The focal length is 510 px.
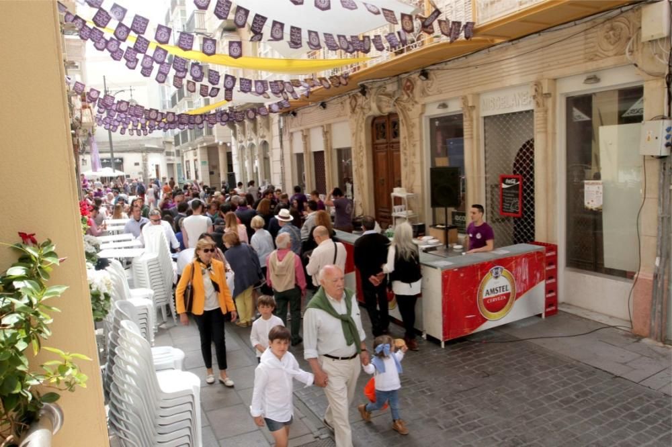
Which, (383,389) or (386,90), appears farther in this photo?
(386,90)

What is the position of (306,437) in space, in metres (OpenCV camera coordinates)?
(-0.29, 2.15, 5.10)

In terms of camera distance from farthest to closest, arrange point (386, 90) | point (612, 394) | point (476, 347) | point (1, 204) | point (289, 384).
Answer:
1. point (386, 90)
2. point (476, 347)
3. point (612, 394)
4. point (289, 384)
5. point (1, 204)

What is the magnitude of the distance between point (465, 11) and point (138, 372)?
8.37 metres

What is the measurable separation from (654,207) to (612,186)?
92 cm

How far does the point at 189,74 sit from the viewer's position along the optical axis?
350 inches

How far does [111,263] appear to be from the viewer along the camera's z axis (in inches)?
273

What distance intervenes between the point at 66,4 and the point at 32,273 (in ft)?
22.3

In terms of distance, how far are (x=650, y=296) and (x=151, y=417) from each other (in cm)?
654

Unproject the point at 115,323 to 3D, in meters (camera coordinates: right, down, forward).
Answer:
(-2.20, 1.00, 5.11)

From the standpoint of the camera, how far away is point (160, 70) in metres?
9.04

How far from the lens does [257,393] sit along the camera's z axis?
437cm

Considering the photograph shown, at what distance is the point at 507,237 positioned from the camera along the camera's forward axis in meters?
10.3

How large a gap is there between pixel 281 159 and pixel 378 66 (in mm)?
10502

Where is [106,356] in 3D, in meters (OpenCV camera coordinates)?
(-2.61, 1.52, 5.79)

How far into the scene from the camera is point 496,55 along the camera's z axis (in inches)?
374

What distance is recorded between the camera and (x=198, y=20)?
30.3 meters

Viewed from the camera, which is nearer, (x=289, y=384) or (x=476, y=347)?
(x=289, y=384)

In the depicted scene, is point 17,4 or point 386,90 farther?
point 386,90

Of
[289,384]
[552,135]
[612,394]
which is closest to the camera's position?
[289,384]

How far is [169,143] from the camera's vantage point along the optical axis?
66.1 metres

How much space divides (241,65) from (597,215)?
6670 mm

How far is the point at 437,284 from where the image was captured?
284 inches
